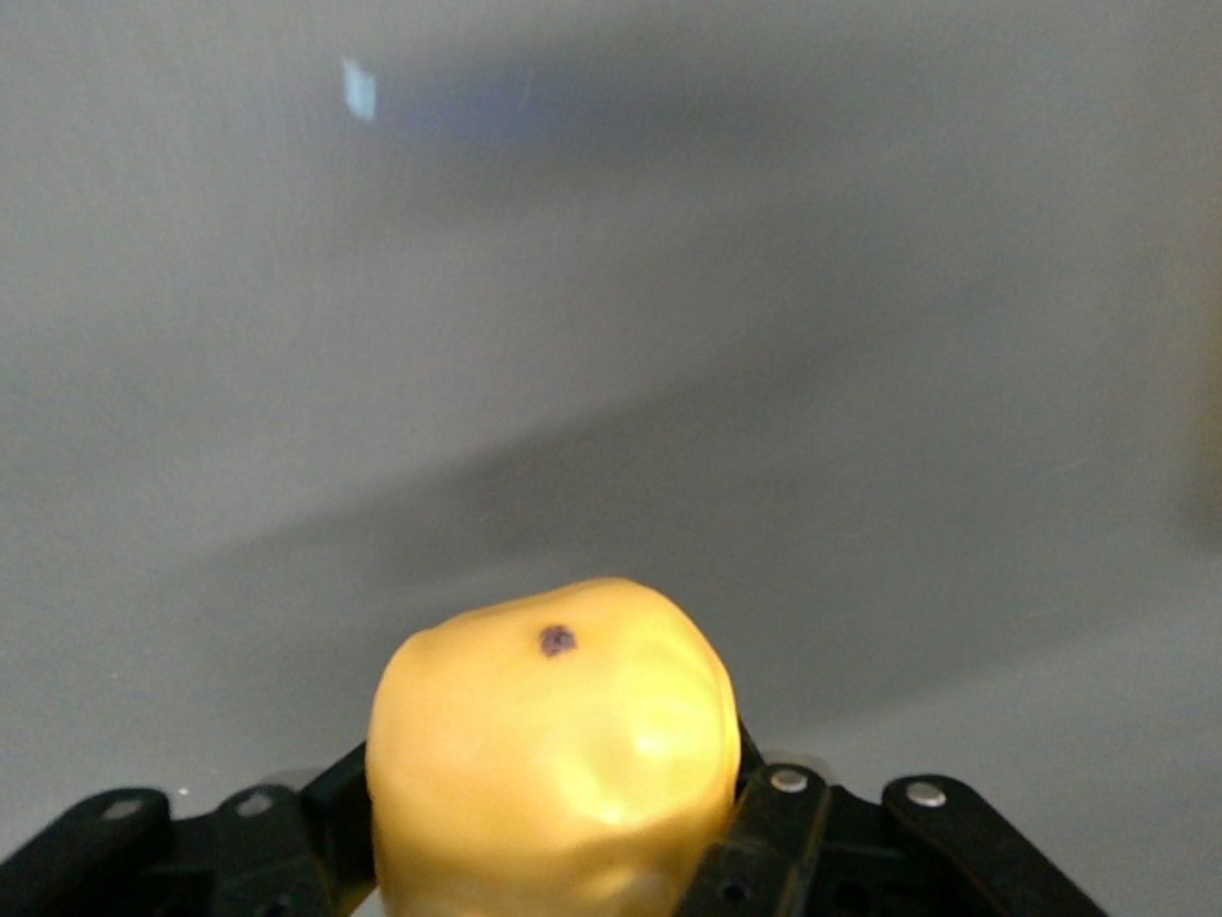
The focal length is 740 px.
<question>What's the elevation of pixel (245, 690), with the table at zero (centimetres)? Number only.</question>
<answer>0.0</answer>
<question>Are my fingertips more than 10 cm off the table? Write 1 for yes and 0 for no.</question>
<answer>0</answer>
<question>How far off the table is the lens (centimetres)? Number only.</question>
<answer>17.6</answer>
